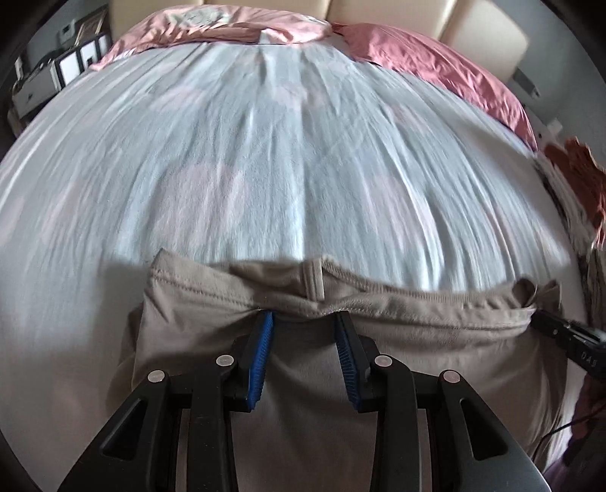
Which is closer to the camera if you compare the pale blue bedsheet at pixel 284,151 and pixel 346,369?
Pixel 346,369.
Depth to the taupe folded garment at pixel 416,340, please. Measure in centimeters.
12.2cm.
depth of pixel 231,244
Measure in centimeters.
13.3cm.
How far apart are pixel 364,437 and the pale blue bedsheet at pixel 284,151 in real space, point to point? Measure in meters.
0.206m.
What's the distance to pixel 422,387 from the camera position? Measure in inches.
2.5in.
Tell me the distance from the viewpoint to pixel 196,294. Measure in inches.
4.2in.
